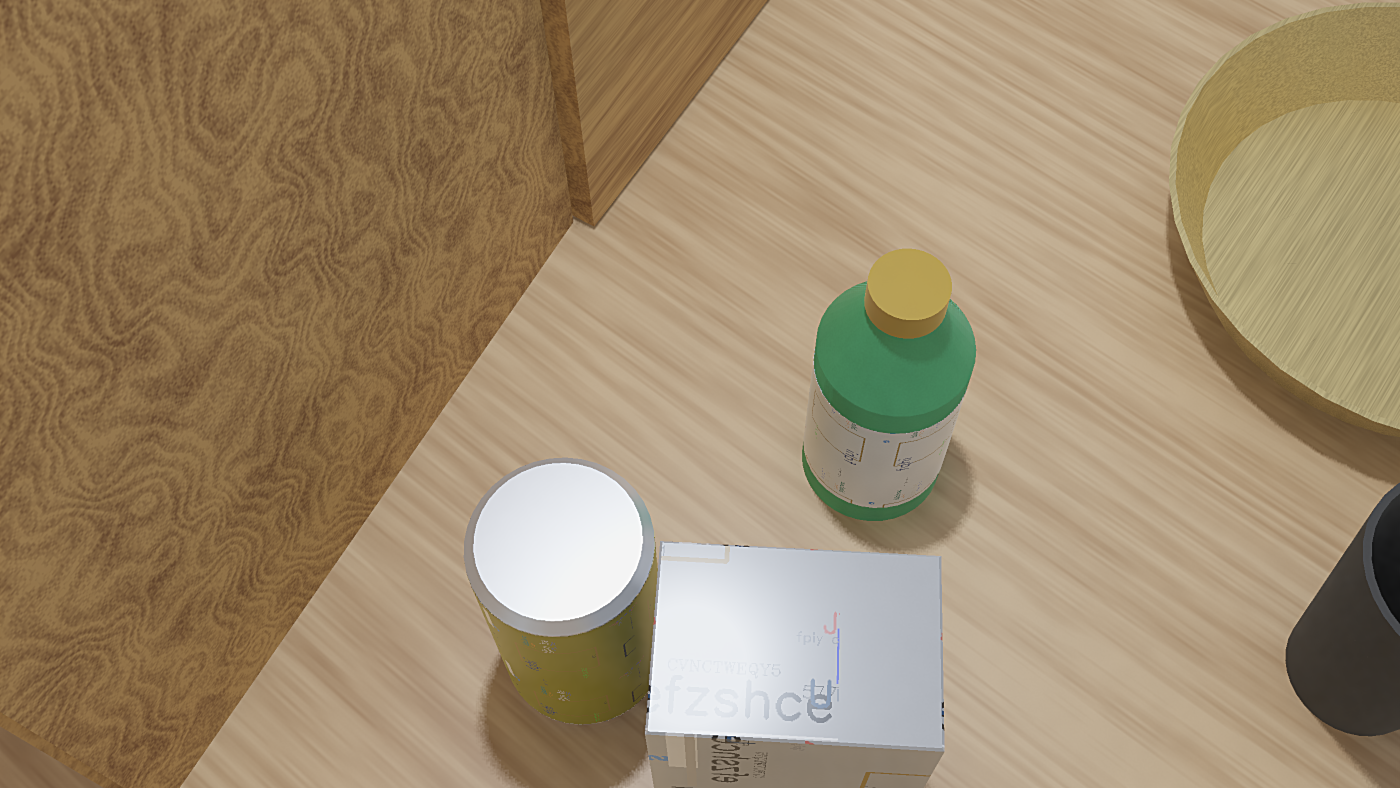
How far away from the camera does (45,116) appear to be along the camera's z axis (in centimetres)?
35.4

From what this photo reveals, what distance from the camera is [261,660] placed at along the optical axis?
23.56 inches

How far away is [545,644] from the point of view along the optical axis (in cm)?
49.4

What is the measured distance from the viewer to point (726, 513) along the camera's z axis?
2.078ft

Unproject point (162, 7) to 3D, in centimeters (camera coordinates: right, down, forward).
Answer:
(-13.9, -10.0, 37.5)

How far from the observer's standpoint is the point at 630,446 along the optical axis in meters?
0.649

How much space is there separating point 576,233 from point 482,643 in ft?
0.681

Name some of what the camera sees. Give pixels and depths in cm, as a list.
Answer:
- box (795, 668): 43.1 cm
- can (567, 586): 49.0 cm

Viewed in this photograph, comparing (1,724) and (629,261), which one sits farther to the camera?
(629,261)

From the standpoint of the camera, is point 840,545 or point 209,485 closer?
point 209,485

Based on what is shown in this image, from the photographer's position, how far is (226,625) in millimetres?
556

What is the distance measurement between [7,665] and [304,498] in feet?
0.487

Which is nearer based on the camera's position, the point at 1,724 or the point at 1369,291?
the point at 1,724

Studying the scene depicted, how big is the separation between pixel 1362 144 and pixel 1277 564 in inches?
9.19

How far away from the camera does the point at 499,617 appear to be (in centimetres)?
48.8

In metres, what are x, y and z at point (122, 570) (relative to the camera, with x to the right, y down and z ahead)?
(-0.188, 0.058, 0.473)

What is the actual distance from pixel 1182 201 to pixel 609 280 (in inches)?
10.52

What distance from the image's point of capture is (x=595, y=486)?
19.94 inches
